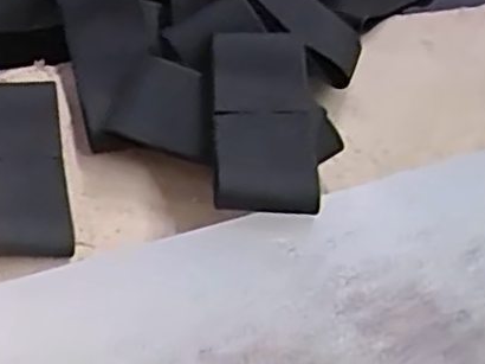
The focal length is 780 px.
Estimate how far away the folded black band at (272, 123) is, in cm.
21.6
